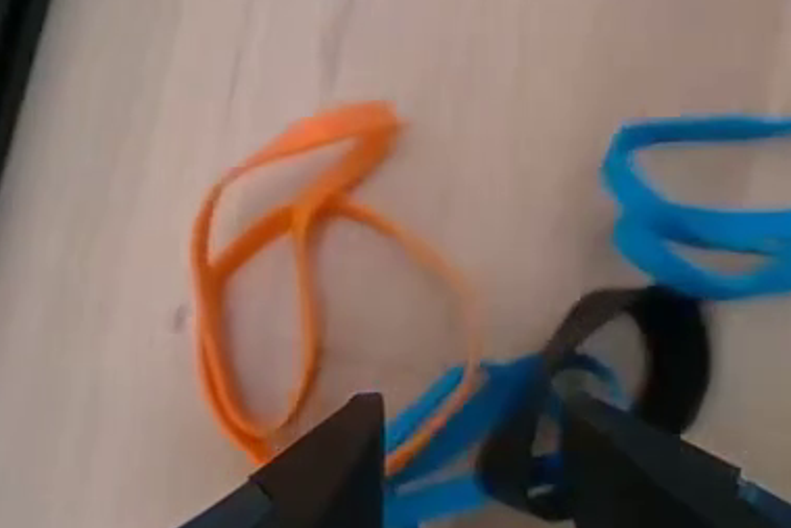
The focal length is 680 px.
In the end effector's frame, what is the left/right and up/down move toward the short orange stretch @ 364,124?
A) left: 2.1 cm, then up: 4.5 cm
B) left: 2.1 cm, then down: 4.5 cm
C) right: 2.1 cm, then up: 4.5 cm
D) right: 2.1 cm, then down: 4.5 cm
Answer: A)
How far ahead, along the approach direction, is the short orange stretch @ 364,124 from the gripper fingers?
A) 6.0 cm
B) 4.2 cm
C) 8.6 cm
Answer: B)
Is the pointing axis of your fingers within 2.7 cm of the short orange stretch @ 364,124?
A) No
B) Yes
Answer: A)
